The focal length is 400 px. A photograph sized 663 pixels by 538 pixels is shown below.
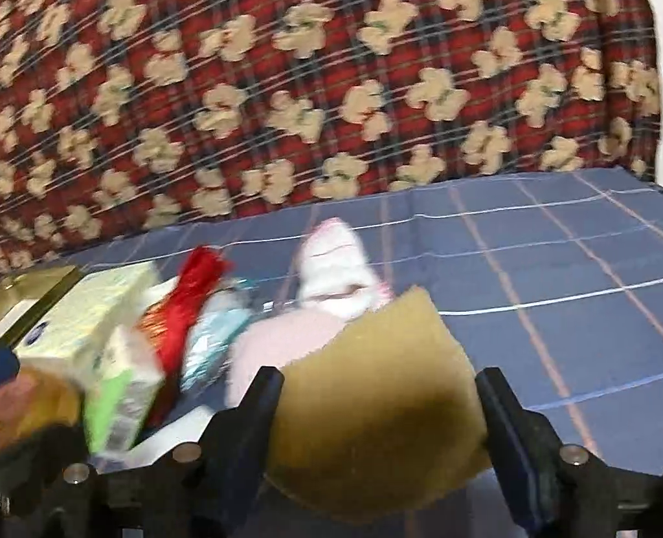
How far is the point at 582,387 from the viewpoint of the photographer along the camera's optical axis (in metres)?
0.18

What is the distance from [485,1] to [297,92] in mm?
267

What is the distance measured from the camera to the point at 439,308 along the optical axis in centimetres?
27.2

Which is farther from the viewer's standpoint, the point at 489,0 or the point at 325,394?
the point at 489,0

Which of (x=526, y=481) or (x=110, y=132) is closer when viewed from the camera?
(x=526, y=481)

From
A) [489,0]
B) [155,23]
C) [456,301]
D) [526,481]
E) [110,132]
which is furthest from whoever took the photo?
[110,132]

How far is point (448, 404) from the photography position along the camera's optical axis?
0.09 m

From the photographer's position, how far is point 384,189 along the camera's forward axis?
53.2 centimetres

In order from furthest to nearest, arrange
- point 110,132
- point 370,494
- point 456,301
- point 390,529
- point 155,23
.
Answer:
point 110,132 → point 155,23 → point 456,301 → point 390,529 → point 370,494

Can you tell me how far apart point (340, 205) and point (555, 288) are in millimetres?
307

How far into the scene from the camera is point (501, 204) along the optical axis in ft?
1.36

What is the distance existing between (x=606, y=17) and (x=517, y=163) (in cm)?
25.8

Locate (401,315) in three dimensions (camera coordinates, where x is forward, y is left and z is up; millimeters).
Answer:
(108, -19, -13)

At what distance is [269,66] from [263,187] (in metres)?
0.17

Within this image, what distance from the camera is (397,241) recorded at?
1.263 feet

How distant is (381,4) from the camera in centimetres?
41.1

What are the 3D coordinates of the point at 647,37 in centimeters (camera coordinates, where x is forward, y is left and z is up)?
(33.9, -41.3, 32.0)

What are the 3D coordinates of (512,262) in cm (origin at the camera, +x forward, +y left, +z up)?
(30.7, -15.0, 0.6)

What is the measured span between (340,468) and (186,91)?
1.665 feet

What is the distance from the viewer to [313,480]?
0.310 ft

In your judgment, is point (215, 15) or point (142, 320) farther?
point (215, 15)

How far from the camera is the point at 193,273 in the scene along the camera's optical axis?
0.25m

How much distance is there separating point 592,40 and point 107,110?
2.232 ft
